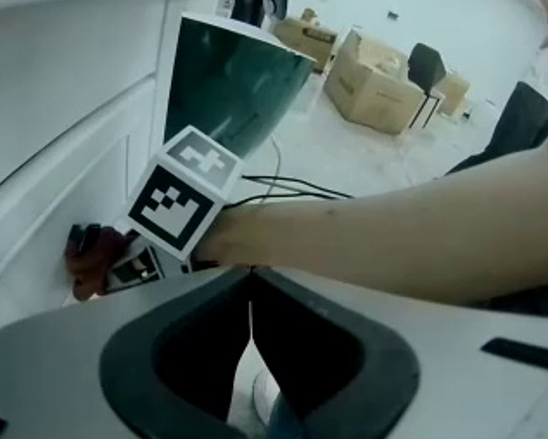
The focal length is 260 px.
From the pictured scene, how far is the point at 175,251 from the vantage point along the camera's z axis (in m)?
0.203

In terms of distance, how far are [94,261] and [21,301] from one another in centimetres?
8.0

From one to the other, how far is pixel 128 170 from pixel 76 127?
129mm

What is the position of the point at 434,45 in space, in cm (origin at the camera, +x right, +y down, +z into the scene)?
(291.6, -278.4, 352.8)

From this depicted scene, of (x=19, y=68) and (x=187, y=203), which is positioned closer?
(x=19, y=68)

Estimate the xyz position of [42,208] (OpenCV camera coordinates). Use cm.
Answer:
(-15.8, 0.2, 14.4)

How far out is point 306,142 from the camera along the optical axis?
5.444 feet

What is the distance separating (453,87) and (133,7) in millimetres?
4609

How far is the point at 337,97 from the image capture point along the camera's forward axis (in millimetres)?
2234

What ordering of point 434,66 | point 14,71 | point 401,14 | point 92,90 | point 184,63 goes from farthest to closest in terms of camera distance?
point 401,14 → point 434,66 → point 184,63 → point 92,90 → point 14,71

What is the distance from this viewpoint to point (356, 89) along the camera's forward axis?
1955mm

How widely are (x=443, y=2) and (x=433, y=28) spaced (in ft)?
1.566

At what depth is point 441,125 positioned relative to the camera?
122.13 inches

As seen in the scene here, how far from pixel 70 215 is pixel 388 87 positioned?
231.1 centimetres

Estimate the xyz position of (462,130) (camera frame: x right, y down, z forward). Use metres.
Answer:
(2.836, -1.142, 3.342)

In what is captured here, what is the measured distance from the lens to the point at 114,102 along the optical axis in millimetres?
192

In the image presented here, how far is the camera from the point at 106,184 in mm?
239

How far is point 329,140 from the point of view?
177.1 cm

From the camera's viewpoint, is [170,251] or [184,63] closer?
[170,251]

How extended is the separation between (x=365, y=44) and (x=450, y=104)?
2.493 m

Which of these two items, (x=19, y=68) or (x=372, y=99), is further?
(x=372, y=99)

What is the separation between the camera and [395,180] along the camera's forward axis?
173.1 cm

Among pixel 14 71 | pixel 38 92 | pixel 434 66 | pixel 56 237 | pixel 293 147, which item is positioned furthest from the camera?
pixel 434 66
